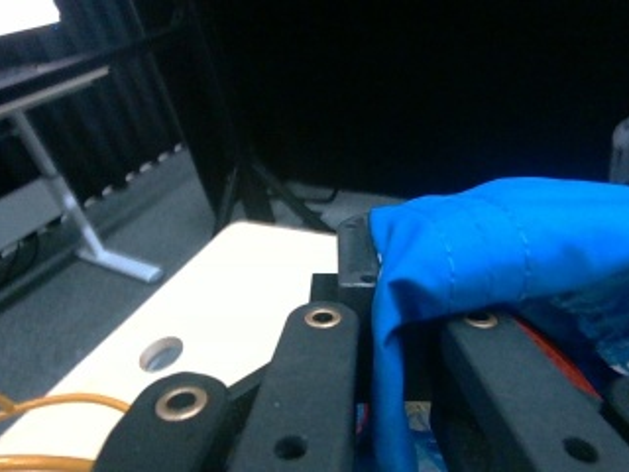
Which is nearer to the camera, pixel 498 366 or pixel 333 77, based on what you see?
pixel 498 366

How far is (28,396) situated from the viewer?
1277 mm

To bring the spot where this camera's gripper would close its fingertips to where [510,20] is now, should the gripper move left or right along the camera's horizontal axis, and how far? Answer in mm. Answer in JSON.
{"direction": "right", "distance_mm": 475}

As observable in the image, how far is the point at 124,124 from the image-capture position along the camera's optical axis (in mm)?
2295

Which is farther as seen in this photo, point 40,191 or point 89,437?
point 40,191

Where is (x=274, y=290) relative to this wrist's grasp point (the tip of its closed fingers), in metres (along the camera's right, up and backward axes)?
(-0.065, -0.060, -0.423)

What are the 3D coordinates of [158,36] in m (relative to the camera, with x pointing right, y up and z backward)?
(-0.464, 0.594, -1.290)

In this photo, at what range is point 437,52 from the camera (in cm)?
116.4

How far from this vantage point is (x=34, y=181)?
1593 mm

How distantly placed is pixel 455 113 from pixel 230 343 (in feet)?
3.377

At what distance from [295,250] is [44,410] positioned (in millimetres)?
331

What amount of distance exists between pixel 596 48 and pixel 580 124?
193 millimetres

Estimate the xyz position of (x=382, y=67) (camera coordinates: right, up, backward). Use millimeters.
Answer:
(203, 500, -1259)

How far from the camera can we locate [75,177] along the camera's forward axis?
2.125m

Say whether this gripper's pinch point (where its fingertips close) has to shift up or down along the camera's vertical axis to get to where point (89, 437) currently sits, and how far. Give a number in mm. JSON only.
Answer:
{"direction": "down", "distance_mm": 183}

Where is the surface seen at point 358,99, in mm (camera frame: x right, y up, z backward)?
(142, 435, -1355)

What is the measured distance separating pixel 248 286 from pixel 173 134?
7.498 feet

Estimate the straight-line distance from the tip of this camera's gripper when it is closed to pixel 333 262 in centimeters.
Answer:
44.6

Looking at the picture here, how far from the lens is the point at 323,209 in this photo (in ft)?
5.486

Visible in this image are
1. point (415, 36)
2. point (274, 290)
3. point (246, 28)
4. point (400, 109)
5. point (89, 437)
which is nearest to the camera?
point (89, 437)

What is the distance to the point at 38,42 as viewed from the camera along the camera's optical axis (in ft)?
6.169

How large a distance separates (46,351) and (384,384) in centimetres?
164.3

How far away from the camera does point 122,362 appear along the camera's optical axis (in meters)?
0.483

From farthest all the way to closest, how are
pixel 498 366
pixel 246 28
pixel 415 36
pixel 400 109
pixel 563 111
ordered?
pixel 246 28 > pixel 400 109 > pixel 415 36 > pixel 563 111 > pixel 498 366

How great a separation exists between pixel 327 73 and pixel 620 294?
4.529ft

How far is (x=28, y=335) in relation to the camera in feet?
4.929

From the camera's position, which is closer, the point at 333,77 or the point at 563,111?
the point at 563,111
